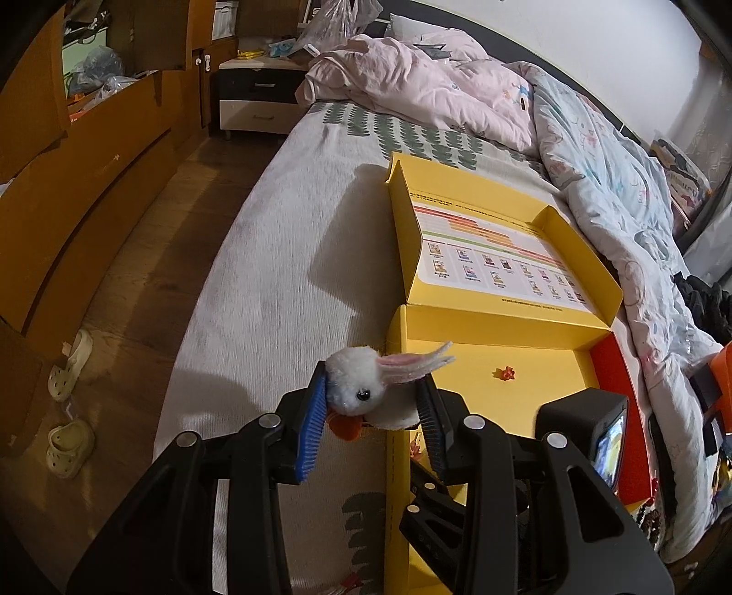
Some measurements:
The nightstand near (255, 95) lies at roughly 97.4cm from the camera.
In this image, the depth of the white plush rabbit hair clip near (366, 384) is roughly 10.6cm.
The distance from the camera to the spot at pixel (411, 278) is 24.6cm.
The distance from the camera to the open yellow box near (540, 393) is 26.9cm.
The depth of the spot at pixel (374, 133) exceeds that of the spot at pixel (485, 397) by 28.4cm.
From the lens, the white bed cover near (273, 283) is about 28.3cm away.
